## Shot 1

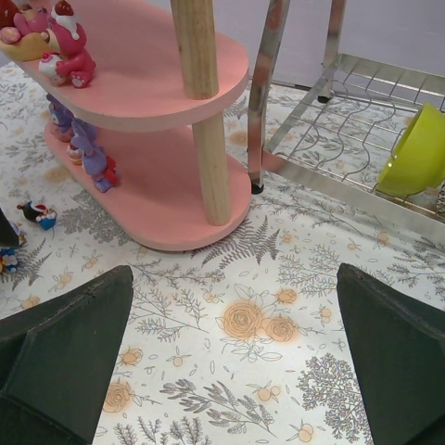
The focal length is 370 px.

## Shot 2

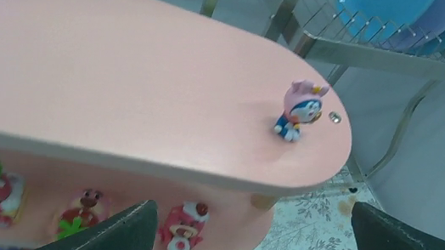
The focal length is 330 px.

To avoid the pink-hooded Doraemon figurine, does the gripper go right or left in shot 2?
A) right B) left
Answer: B
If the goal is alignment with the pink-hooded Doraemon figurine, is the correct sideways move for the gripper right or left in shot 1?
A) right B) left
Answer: B
